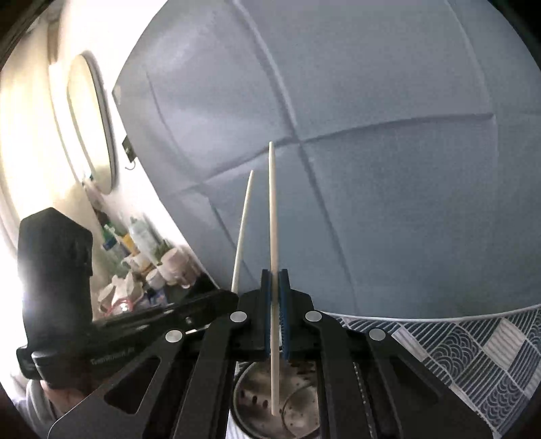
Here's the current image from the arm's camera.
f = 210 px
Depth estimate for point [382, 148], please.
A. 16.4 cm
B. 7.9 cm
A.
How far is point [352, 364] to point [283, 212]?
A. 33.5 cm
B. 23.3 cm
B.
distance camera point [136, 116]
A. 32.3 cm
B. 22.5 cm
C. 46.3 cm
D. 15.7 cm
A.
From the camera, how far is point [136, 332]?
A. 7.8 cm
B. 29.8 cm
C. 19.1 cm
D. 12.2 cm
A.
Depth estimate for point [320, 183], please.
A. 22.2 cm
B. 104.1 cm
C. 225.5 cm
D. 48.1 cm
A.
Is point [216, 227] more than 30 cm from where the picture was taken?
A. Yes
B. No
A.
